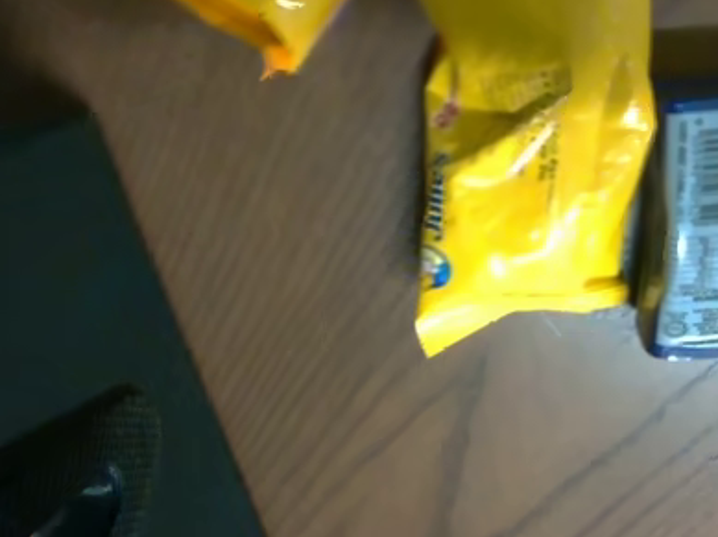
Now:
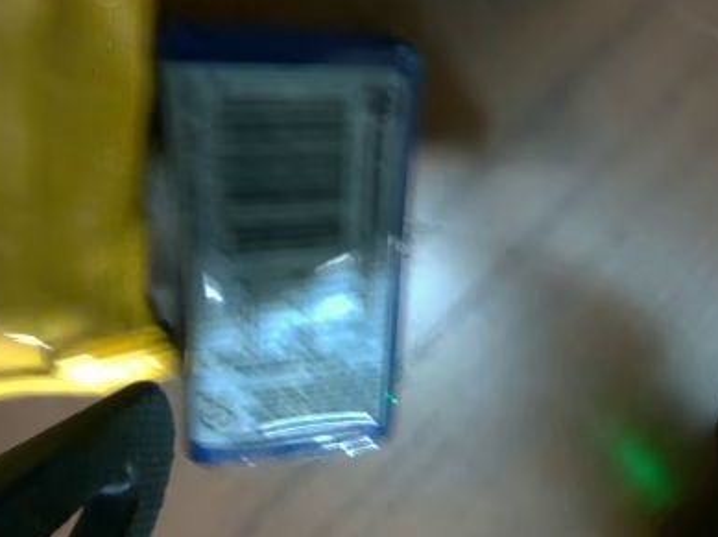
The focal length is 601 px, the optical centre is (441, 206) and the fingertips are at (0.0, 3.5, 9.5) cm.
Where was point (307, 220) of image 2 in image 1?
out of view
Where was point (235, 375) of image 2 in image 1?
[691, 302]
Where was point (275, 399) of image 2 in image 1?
[714, 319]
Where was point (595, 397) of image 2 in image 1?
out of view
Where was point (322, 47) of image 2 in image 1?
out of view
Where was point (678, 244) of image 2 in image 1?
out of view
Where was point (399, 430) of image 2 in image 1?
out of view
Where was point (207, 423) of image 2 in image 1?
[669, 333]
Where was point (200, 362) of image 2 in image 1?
[671, 292]
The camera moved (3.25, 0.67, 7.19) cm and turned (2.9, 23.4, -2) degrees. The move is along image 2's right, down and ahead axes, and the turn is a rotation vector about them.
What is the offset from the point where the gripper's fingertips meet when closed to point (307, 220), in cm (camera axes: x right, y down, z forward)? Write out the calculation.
Same point in image 1: out of view, so can't triangulate
Depth ≈ 9.6 cm
Right of the camera = (x - centre x) * depth / focal length = (307 - 441) * 9.6 / 601 = -2.1 cm
Down from the camera = (y - centre y) * depth / focal length = (220 - 206) * 9.6 / 601 = 0.2 cm
From the fingertips = (right, down, depth) - fingertips = (-2.1, 0.2, 9.6) - (0.0, 3.5, 9.5) = (-2.1, -3.3, 0.1) cm
Would closing now pinch that exact spot? no
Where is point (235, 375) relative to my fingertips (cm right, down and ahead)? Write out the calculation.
Same point in image 1: (691, 302)
Lens distortion: small
Without the rotation = (691, 302) rotated by (-2.9, -23.4, 2) degrees = (430, 329)
Parallax in x = 430 - 235 = 195 px
Pixels from centre = 430 - 441 = -11 px
Depth = (focal length * move right - pixels from centre * move ahead) / parallax = (601 * 3.25 - (-11) * 7.19) / 195 = (1953.25 - (-79.09)) / 195 = 2032.34 / 195 = 10.4 cm
Right of the camera = (x - centre x) * depth / focal length = (235 - 441) * 10.4 / 601 = -3.6 cm
Down from the camera = (y - centre y) * depth / focal length = (375 - 206) * 10.4 / 601 = 2.9 cm
From the fingertips = (right, down, depth) - fingertips = (-3.6, 2.9, 10.4) - (0.0, 3.5, 9.5) = (-3.6, -0.6, 0.9) cm
Would closing now pinch that exact spot? maybe
